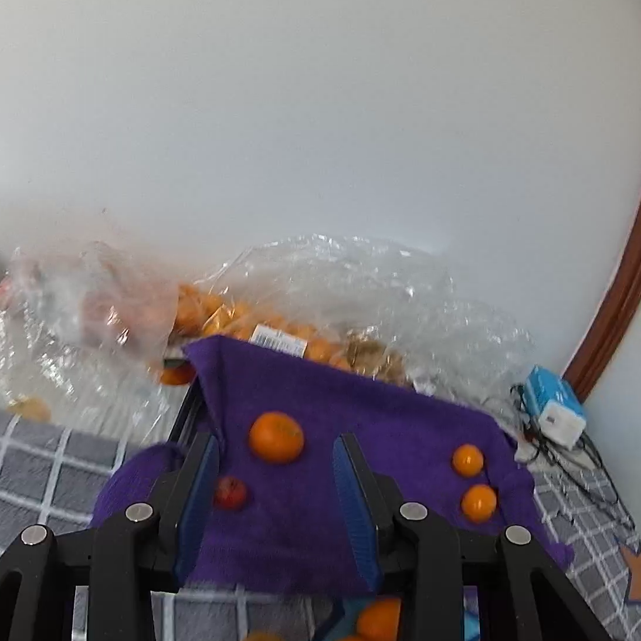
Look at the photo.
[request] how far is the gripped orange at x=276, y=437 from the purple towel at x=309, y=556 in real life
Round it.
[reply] 10 cm
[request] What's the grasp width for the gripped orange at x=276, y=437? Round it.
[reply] 4 cm
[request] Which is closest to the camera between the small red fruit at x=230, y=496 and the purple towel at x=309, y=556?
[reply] the purple towel
